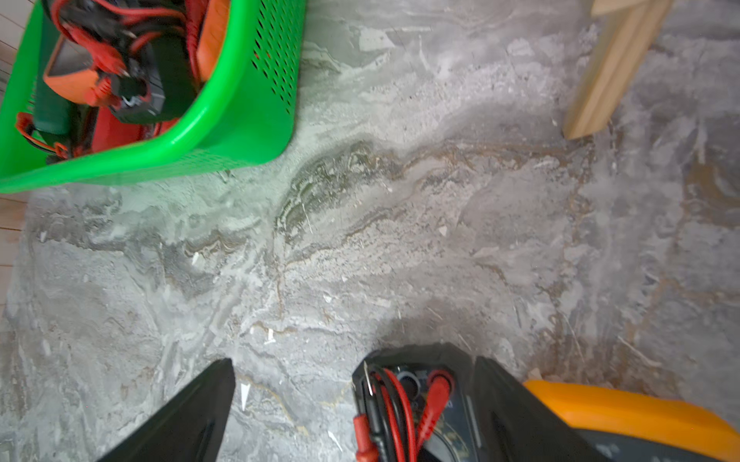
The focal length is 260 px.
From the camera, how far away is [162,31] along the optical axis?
6.22 inches

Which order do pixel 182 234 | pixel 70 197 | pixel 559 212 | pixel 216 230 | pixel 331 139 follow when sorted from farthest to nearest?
pixel 70 197 → pixel 182 234 → pixel 216 230 → pixel 331 139 → pixel 559 212

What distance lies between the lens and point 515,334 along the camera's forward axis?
0.146 m

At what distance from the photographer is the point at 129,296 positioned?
0.303 m

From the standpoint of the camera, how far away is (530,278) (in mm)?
148

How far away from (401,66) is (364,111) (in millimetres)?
42

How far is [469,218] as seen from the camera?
16.7cm

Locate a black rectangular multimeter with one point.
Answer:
(405, 358)

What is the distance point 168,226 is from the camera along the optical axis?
29.6cm

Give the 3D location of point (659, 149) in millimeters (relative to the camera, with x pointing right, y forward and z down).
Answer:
(159, 135, -38)

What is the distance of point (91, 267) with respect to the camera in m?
0.351

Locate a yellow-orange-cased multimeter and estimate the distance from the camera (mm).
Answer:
(624, 412), 102 mm

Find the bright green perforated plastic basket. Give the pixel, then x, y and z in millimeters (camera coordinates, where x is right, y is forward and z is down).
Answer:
(248,132), at (-76, 185, -63)

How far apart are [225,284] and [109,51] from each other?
17.4 cm

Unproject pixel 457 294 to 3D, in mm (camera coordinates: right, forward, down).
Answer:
(64, 162, 39)

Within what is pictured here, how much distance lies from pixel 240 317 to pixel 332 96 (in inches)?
7.86

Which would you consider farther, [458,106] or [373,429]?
[458,106]

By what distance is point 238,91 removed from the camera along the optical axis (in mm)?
159

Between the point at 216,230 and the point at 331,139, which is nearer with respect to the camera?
the point at 331,139

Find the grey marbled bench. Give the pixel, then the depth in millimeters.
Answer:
(400,240), 183 millimeters

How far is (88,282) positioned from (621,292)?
0.541 m
